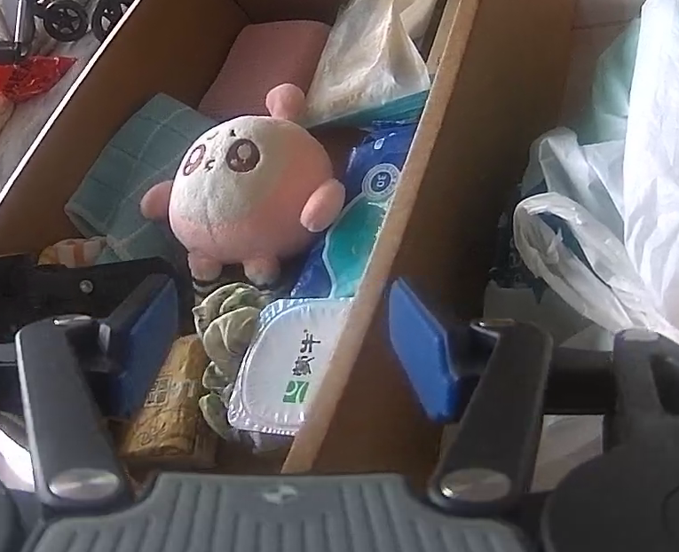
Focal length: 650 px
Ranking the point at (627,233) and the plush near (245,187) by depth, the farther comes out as the plush near (245,187).
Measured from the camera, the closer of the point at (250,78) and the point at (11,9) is the point at (250,78).
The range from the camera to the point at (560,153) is 22.3 cm.
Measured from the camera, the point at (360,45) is 41.5 cm away.
